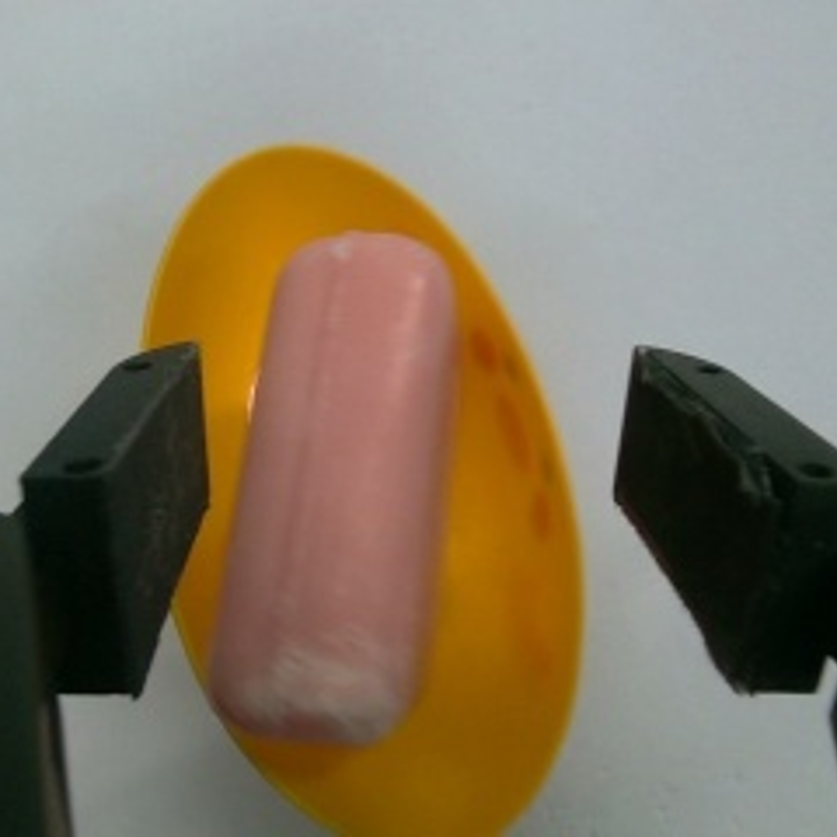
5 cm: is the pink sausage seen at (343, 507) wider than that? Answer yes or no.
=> No
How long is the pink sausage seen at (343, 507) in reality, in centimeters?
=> I'd put the pink sausage seen at (343, 507) at 8.8 cm.
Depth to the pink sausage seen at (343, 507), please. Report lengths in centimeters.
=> 12.5 cm from the camera.
